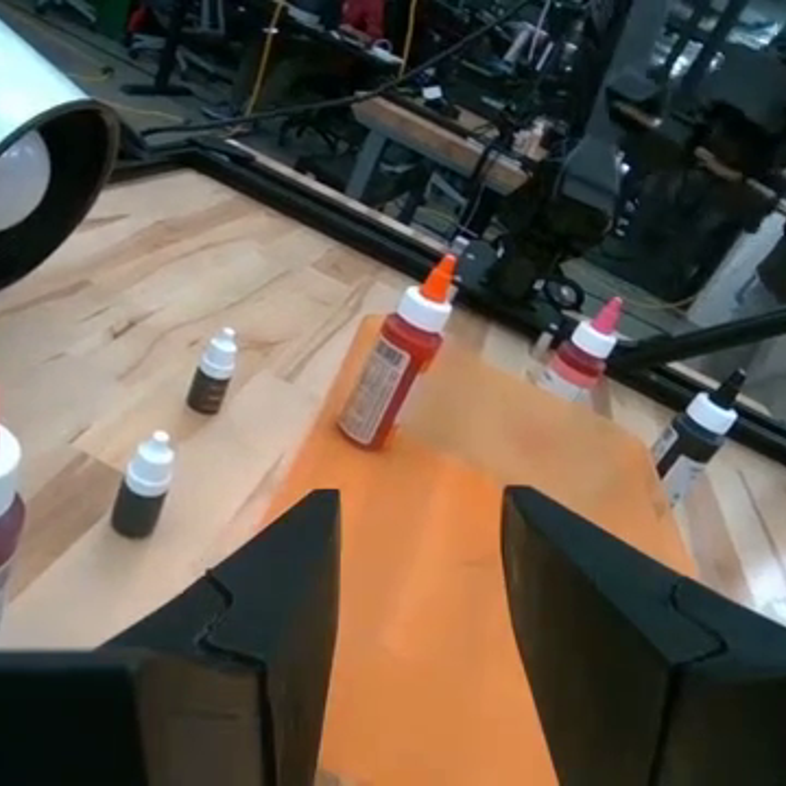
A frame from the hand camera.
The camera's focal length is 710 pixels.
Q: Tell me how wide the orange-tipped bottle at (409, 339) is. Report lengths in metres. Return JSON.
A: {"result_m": 0.030}
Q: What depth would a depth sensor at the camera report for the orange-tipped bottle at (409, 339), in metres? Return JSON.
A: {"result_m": 0.389}
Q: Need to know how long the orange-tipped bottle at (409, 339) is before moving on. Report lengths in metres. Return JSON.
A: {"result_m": 0.121}
